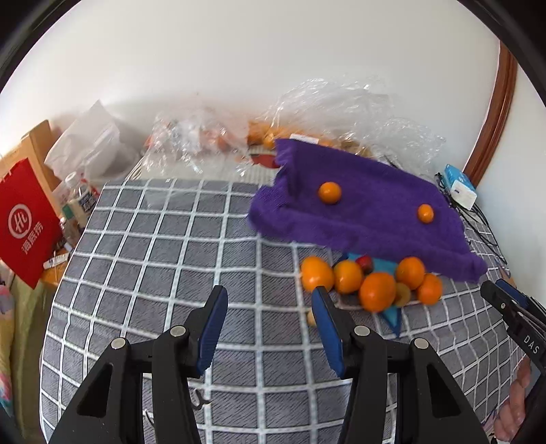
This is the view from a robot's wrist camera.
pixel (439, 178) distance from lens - 0.439 meters
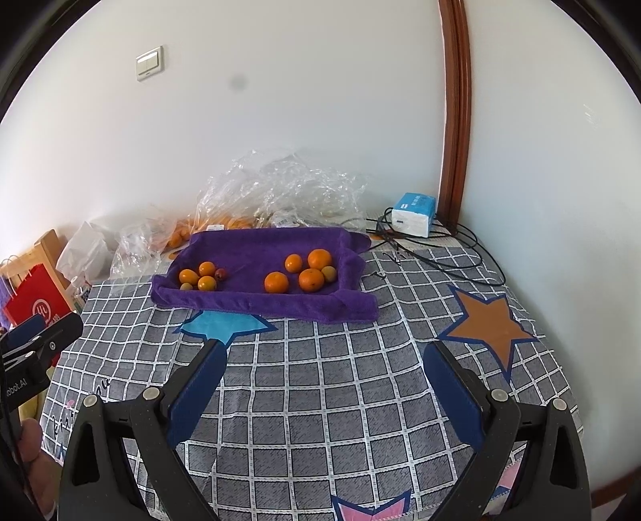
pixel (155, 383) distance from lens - 0.263 meters
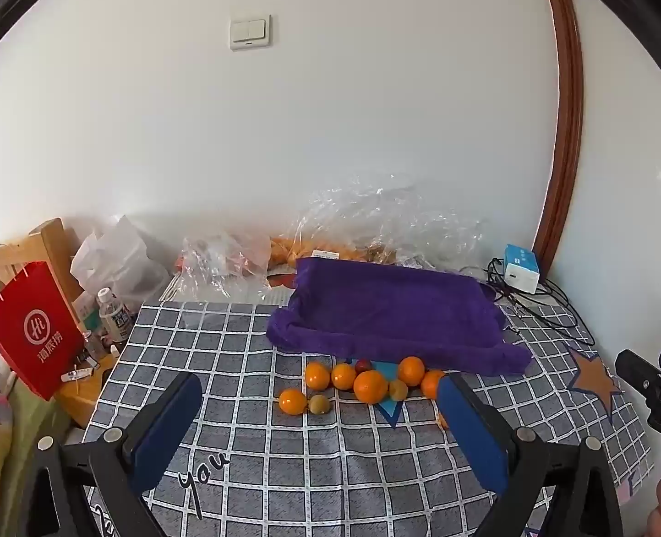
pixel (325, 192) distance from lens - 0.570 meters
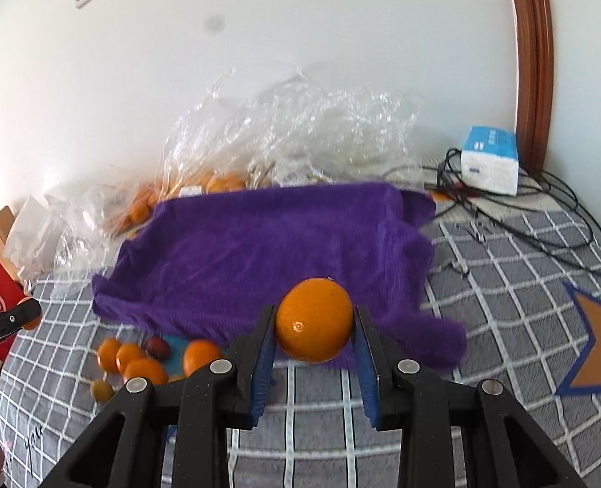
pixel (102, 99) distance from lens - 0.421 meters
